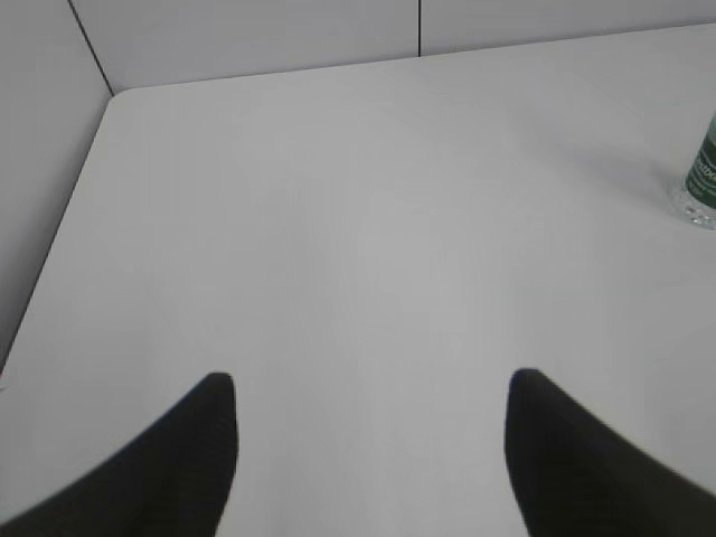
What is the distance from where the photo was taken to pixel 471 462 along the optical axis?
35.7cm

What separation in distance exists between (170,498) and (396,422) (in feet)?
1.019

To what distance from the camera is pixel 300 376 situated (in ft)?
1.349

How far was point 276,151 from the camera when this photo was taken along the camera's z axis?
599 mm

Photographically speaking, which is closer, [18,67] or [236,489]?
[236,489]

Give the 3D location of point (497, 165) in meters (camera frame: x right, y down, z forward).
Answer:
(0.139, -0.085, 0.550)

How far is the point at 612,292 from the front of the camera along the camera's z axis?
43.5cm

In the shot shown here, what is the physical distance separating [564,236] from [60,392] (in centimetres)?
42.6

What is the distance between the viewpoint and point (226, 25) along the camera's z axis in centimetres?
66.9

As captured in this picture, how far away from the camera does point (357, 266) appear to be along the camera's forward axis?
0.478 m

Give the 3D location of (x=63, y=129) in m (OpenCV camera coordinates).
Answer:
(-0.321, -0.132, 0.604)

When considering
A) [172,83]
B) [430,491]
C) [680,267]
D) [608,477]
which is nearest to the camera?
[608,477]

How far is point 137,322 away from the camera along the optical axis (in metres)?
0.461

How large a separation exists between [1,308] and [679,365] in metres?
0.549

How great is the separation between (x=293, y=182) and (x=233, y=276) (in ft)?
0.421

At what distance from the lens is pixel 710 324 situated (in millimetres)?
408

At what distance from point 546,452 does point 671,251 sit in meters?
0.426

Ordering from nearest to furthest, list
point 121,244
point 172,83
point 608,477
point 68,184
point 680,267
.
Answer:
point 608,477 → point 680,267 → point 121,244 → point 68,184 → point 172,83

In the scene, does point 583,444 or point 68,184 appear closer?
point 583,444

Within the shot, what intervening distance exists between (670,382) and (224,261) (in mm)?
364

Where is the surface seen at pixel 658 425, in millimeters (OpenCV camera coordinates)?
(195, 114, 362)

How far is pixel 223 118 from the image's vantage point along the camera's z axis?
65.2cm

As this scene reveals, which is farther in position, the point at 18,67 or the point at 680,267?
the point at 18,67
